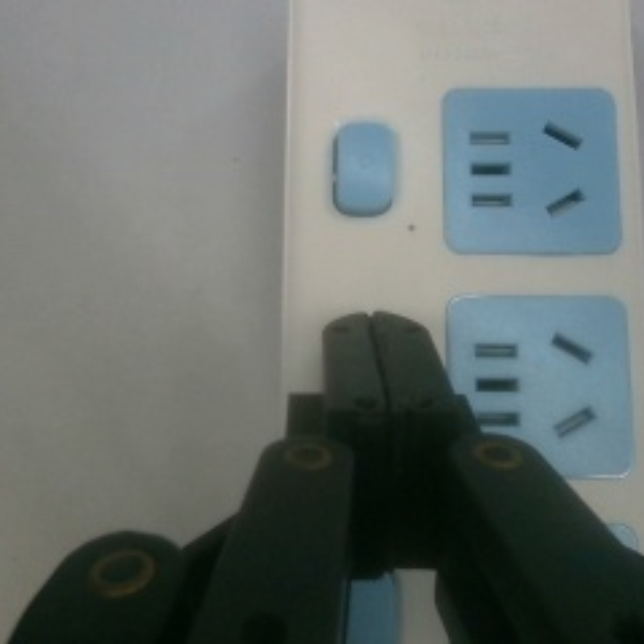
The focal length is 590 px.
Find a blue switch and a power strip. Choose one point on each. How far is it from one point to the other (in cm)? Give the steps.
Blue switch: at (363, 140), depth ~ 11.5 cm
Power strip: at (462, 226), depth ~ 11.4 cm
Gap across the image ~ 2.6 cm
Depth gap = 11.5 - 11.4 = 0.1 cm
Straight-line distance = sqrt(gap across the image**2 + depth gap**2) = sqrt(2.6**2 + 0.1**2) = 2.6 cm
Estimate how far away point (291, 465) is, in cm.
6.9
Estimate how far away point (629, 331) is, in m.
0.110
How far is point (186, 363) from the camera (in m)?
0.142
